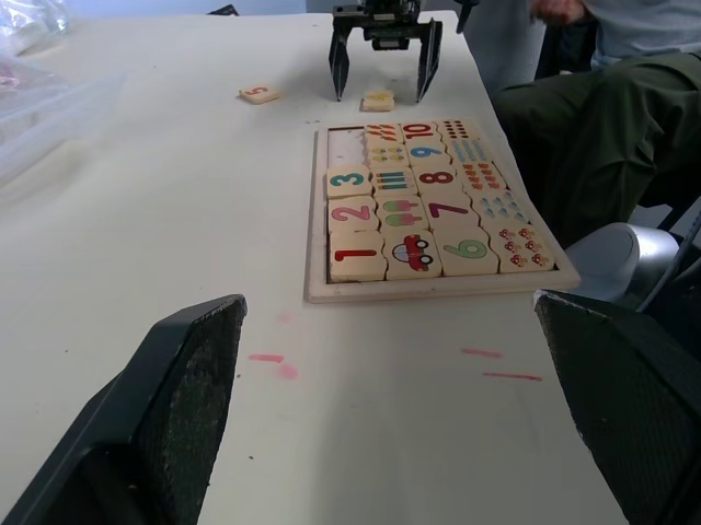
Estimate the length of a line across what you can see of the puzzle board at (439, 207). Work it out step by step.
Real size ≈ 13.1 cm
Edge pixels: (310, 216), (531, 202)
Size in pixels = √((531 - 310)² + (216 - 202)²) = 221 px
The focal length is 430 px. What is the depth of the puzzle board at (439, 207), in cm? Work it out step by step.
Distance from the camera = focal length · real size / size in pixels = 430 · 13.1 / 221 = 25.5 cm
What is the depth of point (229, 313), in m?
0.09
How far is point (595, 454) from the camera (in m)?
0.08
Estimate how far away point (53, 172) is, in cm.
30.8
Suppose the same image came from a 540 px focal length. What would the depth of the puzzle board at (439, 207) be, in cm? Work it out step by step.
Distance from the camera = focal length · real size / size in pixels = 540 · 13.1 / 221 = 32.0 cm
